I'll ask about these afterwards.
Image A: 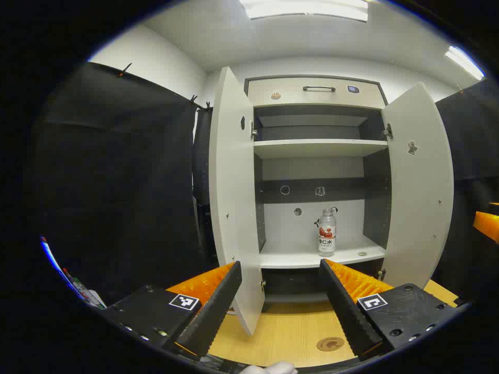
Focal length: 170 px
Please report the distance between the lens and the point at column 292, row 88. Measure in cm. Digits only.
46.4
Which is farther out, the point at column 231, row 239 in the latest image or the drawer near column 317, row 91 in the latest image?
drawer near column 317, row 91 in the latest image
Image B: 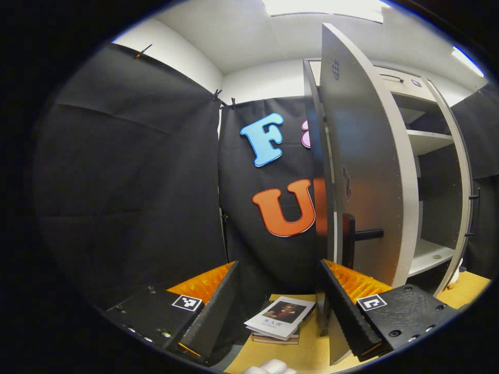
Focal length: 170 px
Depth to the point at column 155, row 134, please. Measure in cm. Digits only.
56.1
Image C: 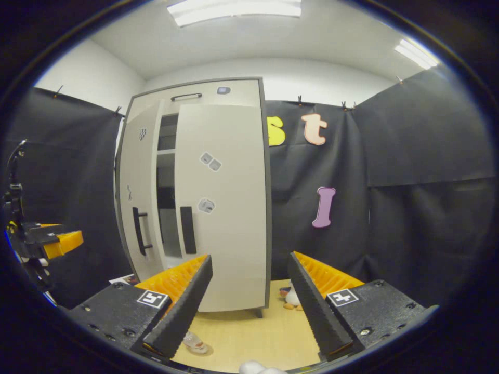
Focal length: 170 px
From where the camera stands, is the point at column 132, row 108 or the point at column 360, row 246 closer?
point at column 132, row 108
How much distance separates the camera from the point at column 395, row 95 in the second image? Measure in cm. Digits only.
26.1
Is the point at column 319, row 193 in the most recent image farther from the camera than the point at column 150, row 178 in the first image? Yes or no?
yes
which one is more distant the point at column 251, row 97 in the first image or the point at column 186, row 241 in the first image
point at column 186, row 241 in the first image
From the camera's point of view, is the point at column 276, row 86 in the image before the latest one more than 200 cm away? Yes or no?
no
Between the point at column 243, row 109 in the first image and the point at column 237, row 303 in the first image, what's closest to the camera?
point at column 237, row 303 in the first image
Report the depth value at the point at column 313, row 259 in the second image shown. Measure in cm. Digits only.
78.8
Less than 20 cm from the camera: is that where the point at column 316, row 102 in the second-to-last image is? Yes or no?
no
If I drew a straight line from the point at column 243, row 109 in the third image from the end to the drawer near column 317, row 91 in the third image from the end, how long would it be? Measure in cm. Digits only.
28.7
